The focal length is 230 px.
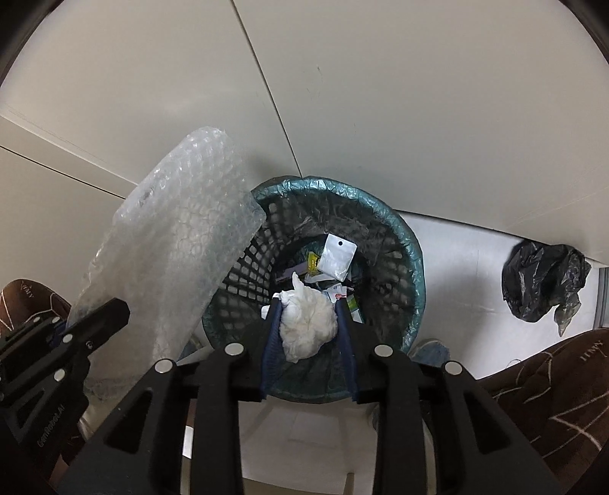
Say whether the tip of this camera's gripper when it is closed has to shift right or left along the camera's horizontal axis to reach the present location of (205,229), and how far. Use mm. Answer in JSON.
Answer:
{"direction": "left", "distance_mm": 77}

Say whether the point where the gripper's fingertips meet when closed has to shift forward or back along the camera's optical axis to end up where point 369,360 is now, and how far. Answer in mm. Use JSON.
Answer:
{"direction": "back", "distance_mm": 54}

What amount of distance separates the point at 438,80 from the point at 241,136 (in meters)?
0.201

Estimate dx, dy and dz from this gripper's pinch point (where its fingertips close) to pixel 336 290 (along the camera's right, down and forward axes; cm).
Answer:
(4.7, 4.3, 30.6)

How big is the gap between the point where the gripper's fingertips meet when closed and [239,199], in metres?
0.114

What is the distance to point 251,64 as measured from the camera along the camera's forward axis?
0.123 metres

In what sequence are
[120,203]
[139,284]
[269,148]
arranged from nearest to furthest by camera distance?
[139,284] < [269,148] < [120,203]

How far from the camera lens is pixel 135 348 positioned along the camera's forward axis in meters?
0.111

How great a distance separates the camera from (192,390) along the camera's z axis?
0.062m

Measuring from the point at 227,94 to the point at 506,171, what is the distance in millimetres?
284

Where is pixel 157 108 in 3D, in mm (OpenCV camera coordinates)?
(-155, -141, 168)

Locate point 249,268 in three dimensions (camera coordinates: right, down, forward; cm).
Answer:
(-10.0, 3.4, 37.4)

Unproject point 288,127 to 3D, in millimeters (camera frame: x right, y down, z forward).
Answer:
(-21, -116, 204)

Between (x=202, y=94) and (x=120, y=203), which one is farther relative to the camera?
(x=120, y=203)

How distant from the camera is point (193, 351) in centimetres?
48.8

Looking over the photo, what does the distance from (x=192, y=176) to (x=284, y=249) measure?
32.5 cm

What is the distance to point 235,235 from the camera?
0.187m

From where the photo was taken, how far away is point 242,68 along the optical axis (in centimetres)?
12.7

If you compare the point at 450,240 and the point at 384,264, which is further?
the point at 450,240

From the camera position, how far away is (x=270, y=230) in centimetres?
36.3

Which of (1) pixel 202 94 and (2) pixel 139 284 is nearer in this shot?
(2) pixel 139 284

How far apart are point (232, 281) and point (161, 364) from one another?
0.880ft

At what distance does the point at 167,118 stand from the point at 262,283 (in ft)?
1.070

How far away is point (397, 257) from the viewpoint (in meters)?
0.280

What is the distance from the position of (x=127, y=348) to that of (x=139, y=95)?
21.7cm

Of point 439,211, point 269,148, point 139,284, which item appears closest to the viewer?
point 139,284

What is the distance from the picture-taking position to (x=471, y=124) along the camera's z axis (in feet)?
0.445
